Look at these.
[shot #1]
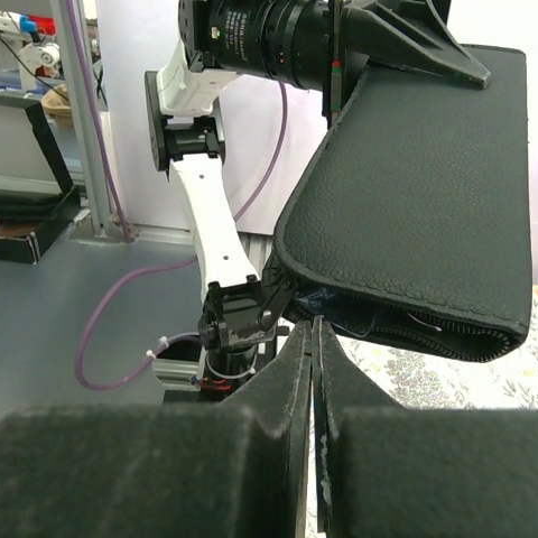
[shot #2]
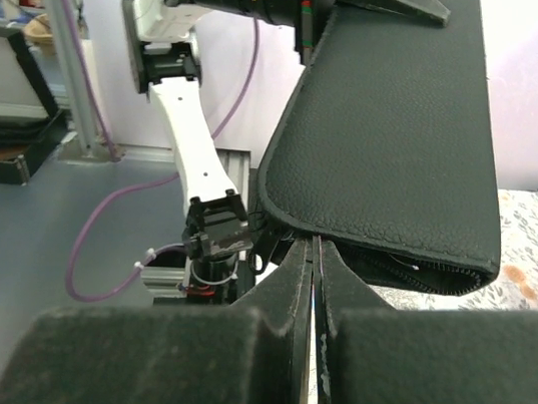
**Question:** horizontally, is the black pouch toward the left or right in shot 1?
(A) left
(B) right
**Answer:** B

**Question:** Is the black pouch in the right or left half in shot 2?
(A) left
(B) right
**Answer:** B

